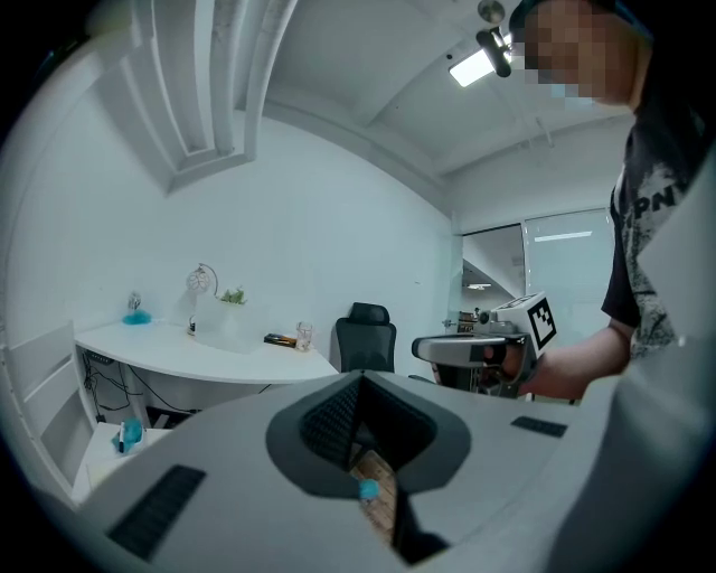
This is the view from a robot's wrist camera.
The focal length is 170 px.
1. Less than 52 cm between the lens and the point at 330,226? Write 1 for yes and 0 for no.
0
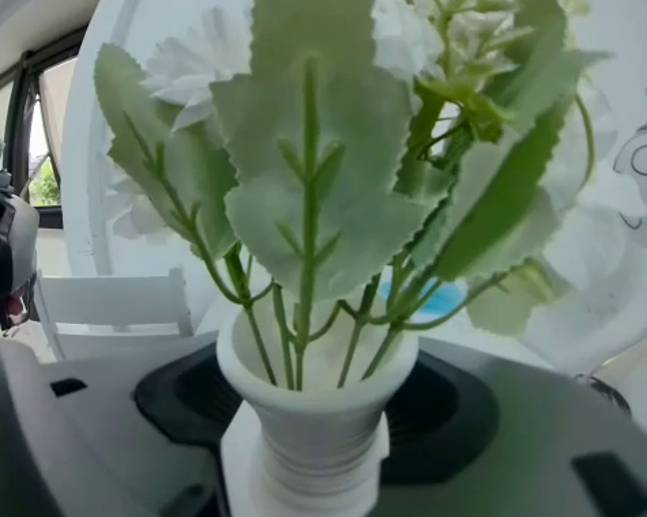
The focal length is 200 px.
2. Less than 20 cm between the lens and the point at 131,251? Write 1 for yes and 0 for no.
0
